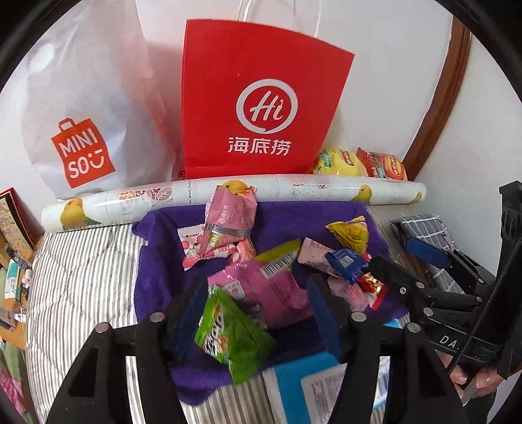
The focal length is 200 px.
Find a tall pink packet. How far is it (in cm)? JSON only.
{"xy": [229, 221], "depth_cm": 20.9}
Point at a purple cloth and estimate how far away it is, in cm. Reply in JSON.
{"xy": [198, 374], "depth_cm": 13.3}
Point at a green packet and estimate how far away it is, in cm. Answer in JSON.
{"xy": [227, 336], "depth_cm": 14.5}
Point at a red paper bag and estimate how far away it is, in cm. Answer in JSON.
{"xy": [261, 89], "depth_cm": 21.1}
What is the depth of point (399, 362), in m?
0.052
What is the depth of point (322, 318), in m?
0.085
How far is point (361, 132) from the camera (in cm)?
43.4
